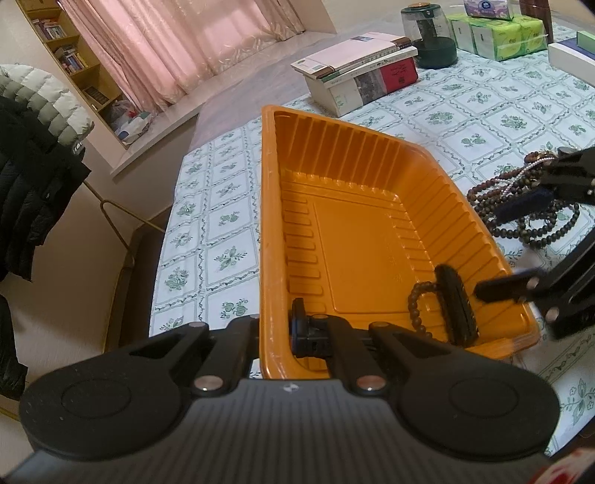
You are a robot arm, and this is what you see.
Determine the distance from the spot at x=459, y=207 to the spot at x=176, y=207. Answer in inches.
20.3 inches
I'd like the distance from the camera to the spot at x=459, y=207. Answer in inches.
9.0 inches
Q: distance between the spot at x=193, y=89 and the spot at x=291, y=210 (inches)?
78.0 inches
The spot at x=193, y=89 is how far from the camera (inches)?
69.4 inches
how about the spot at x=366, y=166, is it farther than 6 inches from the camera
Yes or no?
Yes
closer to camera: the spot at x=221, y=69 or the spot at x=472, y=205?
The spot at x=472, y=205
Please tell me the depth of the spot at x=291, y=210 as seen from the camera. Answer in inches.
9.8 inches
please estimate depth for the spot at x=176, y=207
Answer in inches.
21.6 inches
